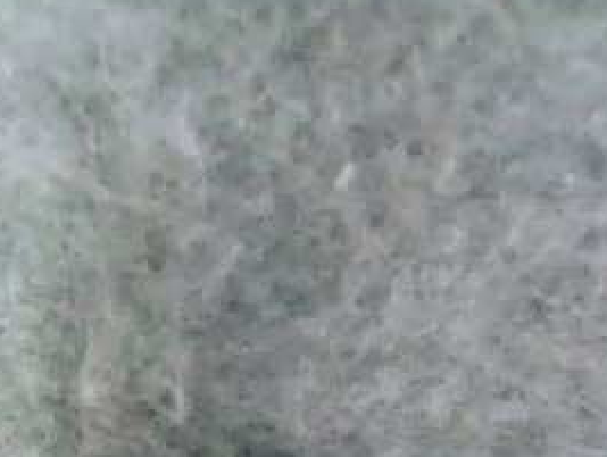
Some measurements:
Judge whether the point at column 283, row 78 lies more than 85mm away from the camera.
Yes.
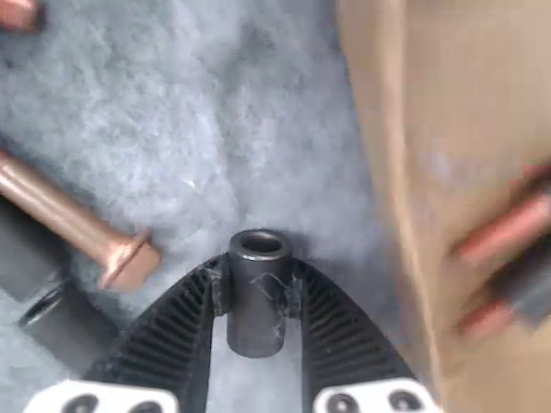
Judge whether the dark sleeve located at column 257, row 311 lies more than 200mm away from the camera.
No.
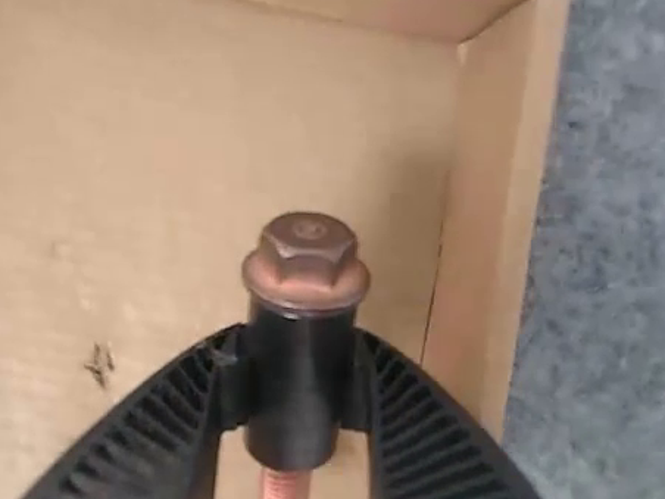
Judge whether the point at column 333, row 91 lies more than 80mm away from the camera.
Yes.
